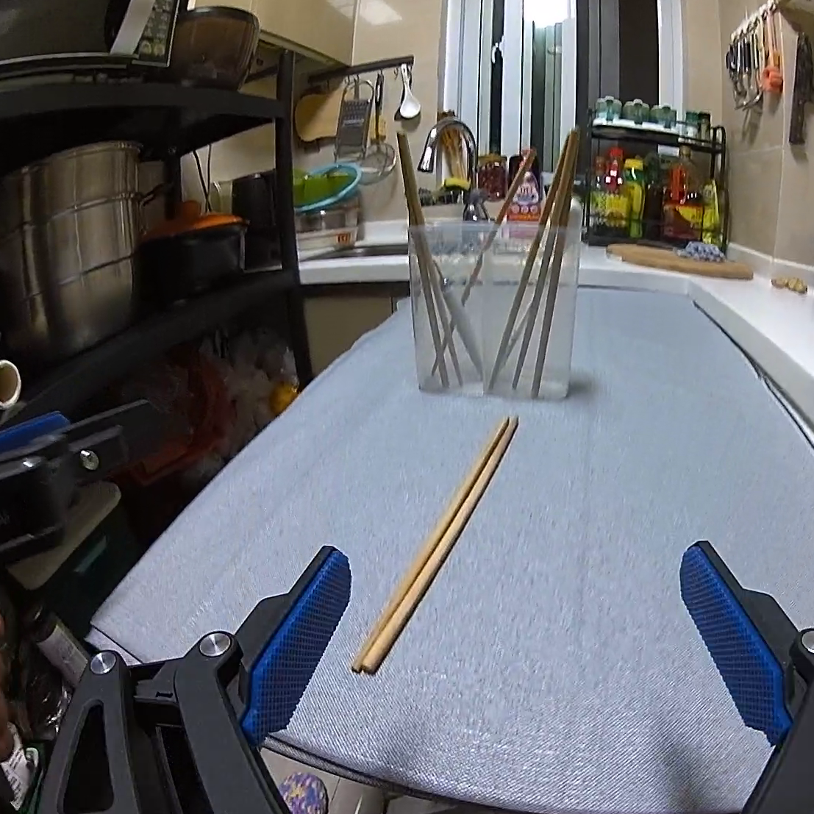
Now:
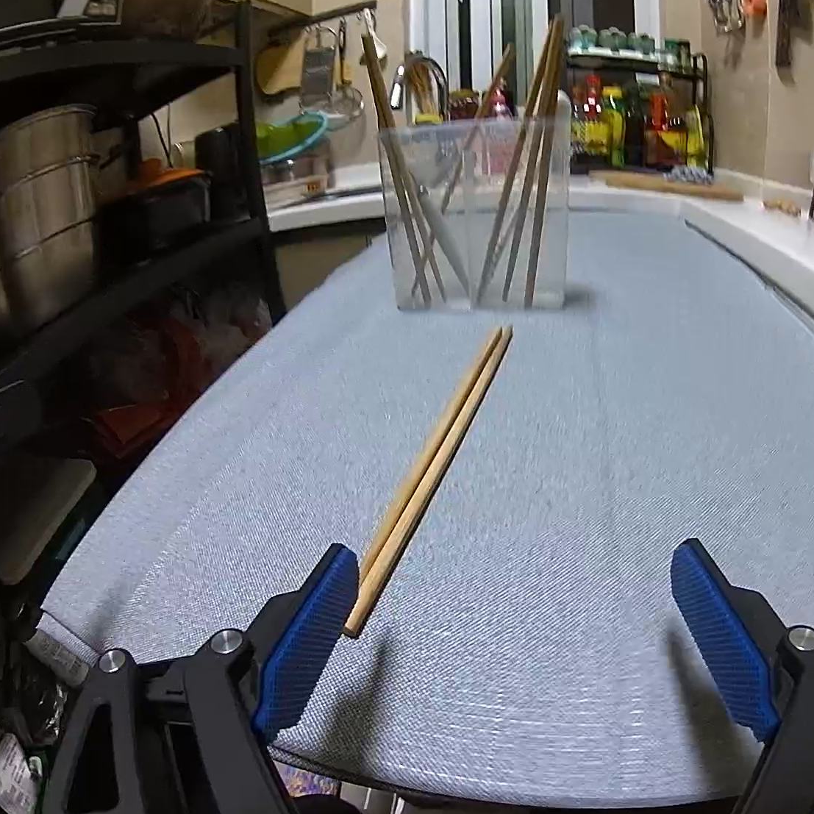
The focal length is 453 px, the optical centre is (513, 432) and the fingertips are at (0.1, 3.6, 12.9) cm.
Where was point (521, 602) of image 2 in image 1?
[502, 657]
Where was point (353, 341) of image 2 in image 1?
[377, 419]
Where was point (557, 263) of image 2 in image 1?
[563, 353]
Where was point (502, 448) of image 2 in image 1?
[499, 532]
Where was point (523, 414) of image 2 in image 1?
[519, 503]
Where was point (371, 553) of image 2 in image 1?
[388, 610]
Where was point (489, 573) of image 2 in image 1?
[479, 633]
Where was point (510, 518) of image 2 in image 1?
[500, 591]
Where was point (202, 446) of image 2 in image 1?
[243, 504]
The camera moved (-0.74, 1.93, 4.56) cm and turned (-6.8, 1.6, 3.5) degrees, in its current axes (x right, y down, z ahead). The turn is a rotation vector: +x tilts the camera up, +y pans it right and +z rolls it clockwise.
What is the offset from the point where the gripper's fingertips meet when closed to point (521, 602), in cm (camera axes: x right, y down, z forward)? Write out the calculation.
In image 1: (502, 657)
Lens distortion: noticeable, but triangulation still works here
Without the rotation = (502, 657) rotated by (6.8, -1.6, -3.5) degrees = (502, 594)
Shift in x = 502 - 521 = -19 px
Pixels from centre = 502 - 513 = -11 px
Depth = (focal length * move right - pixels from centre * move ahead) / shift = (453 * (-0.74) - (-11) * 4.56) / (-19) = (-335.22 - (-50.16)) / (-19) = -285.06 / (-19) = 15.0 cm
Right of the camera ~ 0.3 cm
Down from the camera ~ 5.9 cm
Offset = (right, down, depth) - fingertips = (0.3, 5.9, 15.0) - (0.1, 3.6, 12.9) = (0.2, 2.3, 2.1) cm
Would the fingertips close on that exact spot? no
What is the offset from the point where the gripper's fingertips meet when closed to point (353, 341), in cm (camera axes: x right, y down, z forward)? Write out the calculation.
In image 1: (377, 419)
Lens distortion: too large to triangulate
Depth ~ 31.5 cm
Right of the camera ~ -11.8 cm
Down from the camera ~ -6.7 cm
Offset = (right, down, depth) - fingertips = (-11.8, -6.7, 31.5) - (0.1, 3.6, 12.9) = (-11.9, -10.3, 18.6) cm
Would the fingertips close on that exact spot? no
